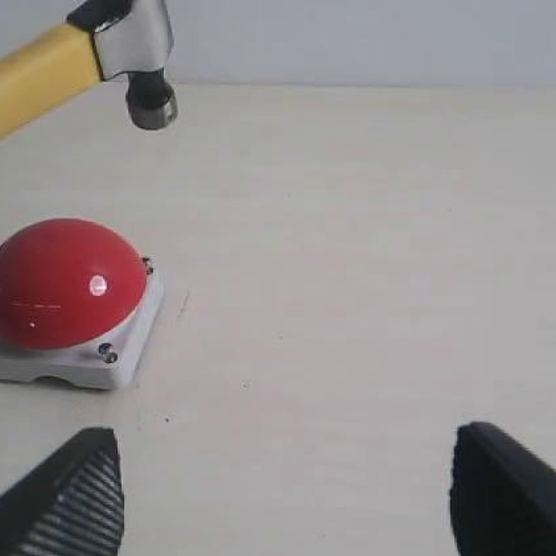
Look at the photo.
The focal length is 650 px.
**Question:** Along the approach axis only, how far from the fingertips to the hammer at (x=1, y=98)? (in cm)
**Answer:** Approximately 14.2cm.

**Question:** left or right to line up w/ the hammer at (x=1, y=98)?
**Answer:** Left, I think.

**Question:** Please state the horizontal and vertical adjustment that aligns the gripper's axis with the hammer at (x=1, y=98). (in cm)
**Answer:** The gripper should go 9.9cm left and 5.7cm up.

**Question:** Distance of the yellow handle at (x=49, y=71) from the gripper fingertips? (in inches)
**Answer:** 7.4in, roughly.

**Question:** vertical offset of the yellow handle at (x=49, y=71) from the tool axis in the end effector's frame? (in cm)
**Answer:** It's 6.5cm up in the gripper's frame.

